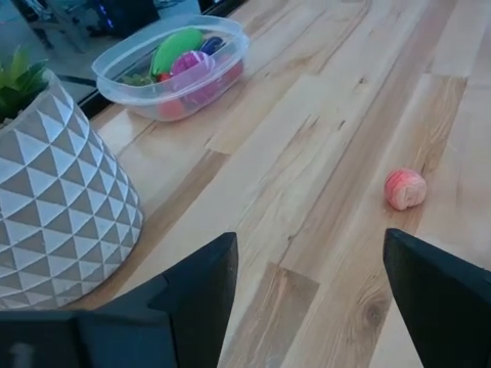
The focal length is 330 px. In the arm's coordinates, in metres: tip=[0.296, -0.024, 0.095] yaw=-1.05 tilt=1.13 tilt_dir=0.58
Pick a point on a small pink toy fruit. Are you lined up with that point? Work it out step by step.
Small pink toy fruit: pixel (405, 185)
Spot straight below the gripper: (321, 355)
Offset right in the image ≈ 0.067 m
Offset up in the image ≈ 0.097 m
Image right, in the arm's axes = (cos(yaw), sin(yaw)) = (cos(-1.05), sin(-1.05)) = (0.498, -0.867)
Image up, in the arm's axes = (-sin(yaw), cos(yaw)) = (0.867, 0.498)
Move = offset right × image right + offset up × image up = 0.067 × (0.498, -0.867) + 0.097 × (0.867, 0.498) = (0.117, -0.010) m
Target = tip + move = (0.296, -0.024) + (0.117, -0.010) = (0.413, -0.034) m
Distance to move = √(0.117² + (-0.010)²) = 0.117 m
Lined up (within 0.02 m)? 0.117 ≥ 0.02, so no
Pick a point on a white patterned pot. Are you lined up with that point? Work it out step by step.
White patterned pot: pixel (46, 218)
Spot straight below the gripper: (321, 355)
Offset right in the image ≈ -0.154 m
Offset up in the image ≈ 0.059 m
Image right, in the arm's axes = (cos(yaw), sin(yaw)) = (cos(-1.05), sin(-1.05)) = (0.498, -0.867)
Image up, in the arm's axes = (-sin(yaw), cos(yaw)) = (0.867, 0.498)
Move = offset right × image right + offset up × image up = -0.154 × (0.498, -0.867) + 0.059 × (0.867, 0.498) = (-0.026, 0.163) m
Target = tip + move = (0.296, -0.024) + (-0.026, 0.163) = (0.270, 0.139) m
Distance to move = √((-0.026)² + 0.163²) = 0.165 m
Lined up (within 0.02 m)? 0.165 ≥ 0.02, so no
